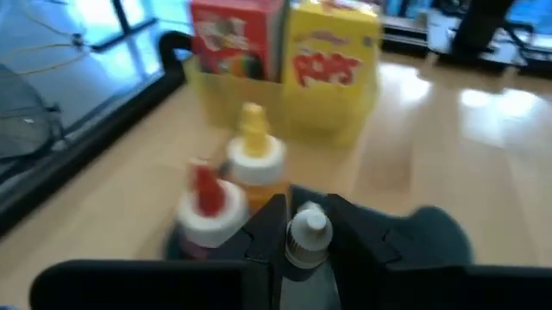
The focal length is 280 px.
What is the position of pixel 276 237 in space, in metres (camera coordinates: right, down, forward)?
(-0.001, 0.020, 0.070)

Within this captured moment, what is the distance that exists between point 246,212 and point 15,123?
152.6 cm

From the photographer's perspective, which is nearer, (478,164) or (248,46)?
(248,46)

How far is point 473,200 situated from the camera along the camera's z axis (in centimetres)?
24.4

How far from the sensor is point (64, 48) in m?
2.32

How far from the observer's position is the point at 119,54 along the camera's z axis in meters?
2.29

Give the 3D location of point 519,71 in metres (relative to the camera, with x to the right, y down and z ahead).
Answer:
(0.355, -0.127, 0.406)

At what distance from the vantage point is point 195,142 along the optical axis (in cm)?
28.9

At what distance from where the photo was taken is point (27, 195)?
0.22m

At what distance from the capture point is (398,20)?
52.1 centimetres

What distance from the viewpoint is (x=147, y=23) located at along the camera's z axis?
275.6 centimetres

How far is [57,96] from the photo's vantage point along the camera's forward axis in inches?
72.44

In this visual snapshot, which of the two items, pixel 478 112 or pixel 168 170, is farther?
pixel 478 112

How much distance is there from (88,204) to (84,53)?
2.66m

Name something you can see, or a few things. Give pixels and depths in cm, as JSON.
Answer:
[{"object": "small white-capped bottle", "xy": [304, 237], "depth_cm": 8.7}]

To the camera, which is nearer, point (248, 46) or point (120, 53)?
point (248, 46)

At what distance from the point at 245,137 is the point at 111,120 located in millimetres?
221

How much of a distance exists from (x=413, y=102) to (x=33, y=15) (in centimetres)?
385.4
